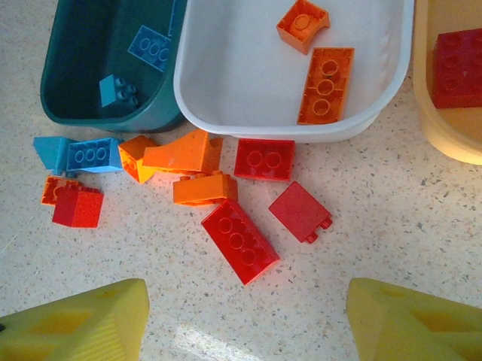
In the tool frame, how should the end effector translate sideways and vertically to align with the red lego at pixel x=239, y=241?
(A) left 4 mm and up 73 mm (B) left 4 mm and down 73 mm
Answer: B
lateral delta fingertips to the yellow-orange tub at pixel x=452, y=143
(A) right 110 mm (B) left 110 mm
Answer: A
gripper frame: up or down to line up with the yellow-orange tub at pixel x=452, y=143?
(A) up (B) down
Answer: A
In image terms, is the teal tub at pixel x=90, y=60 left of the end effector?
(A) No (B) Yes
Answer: B
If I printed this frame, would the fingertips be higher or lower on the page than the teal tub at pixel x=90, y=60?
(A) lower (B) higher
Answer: A
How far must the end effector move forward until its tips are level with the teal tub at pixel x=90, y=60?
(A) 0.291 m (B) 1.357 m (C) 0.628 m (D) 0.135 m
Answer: A
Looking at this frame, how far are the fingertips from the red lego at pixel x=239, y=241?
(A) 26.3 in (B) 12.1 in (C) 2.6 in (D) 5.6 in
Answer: D
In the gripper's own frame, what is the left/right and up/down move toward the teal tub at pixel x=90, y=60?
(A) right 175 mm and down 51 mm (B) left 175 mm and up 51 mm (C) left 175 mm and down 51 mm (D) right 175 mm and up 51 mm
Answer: B
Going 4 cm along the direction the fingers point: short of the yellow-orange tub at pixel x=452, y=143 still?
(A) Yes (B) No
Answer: A
